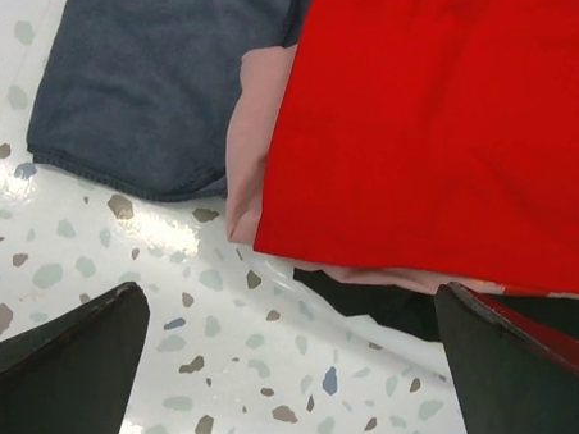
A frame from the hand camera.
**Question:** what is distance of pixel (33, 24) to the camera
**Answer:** 14.8 in

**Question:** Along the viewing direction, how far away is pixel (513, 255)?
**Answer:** 11.6 in

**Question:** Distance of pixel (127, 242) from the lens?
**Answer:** 14.7 in

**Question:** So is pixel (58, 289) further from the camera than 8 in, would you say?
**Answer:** Yes

